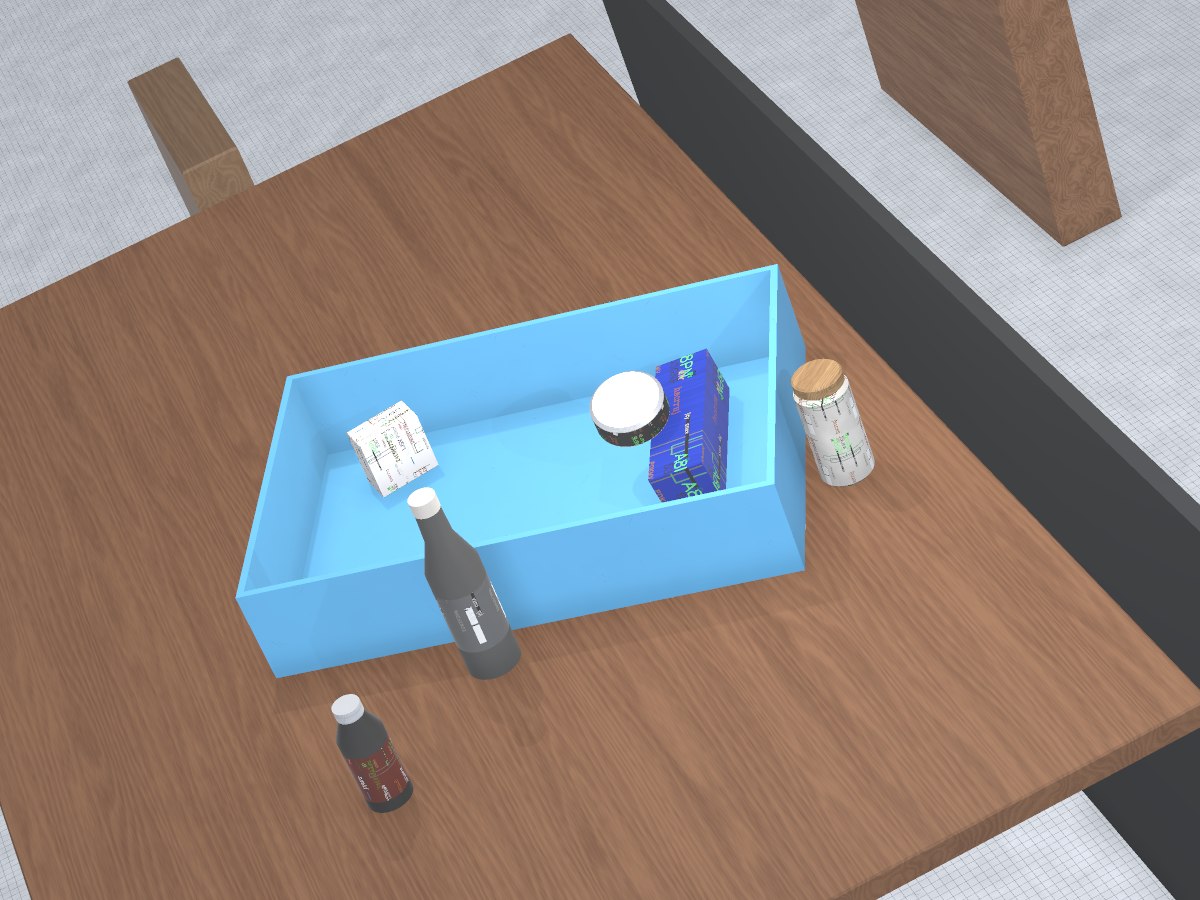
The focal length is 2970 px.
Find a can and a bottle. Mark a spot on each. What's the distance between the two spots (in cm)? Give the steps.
Can: pixel (629, 408), depth ≈ 326.8 cm
Bottle: pixel (371, 756), depth ≈ 298.6 cm
Gap in the image plane ≈ 44.0 cm
Depth gap = 326.8 - 298.6 = 28.2 cm
Distance = √(gap in the image plane² + depth gap²) = √(44.0² + 28.2²) = 52.3 cm
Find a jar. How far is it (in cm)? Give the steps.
Location: (832, 423)
Edges: (811, 361), (852, 484)
Size in the image = √((852 - 811)² + (484 - 361)²) = 130 px
Real size ≈ 14.4 cm
Depth = focal length × real size / size in the image = 2970 × 14.4 / 130 = 329.0 cm
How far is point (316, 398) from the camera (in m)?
3.52
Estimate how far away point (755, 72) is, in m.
5.40
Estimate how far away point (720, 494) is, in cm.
307.0
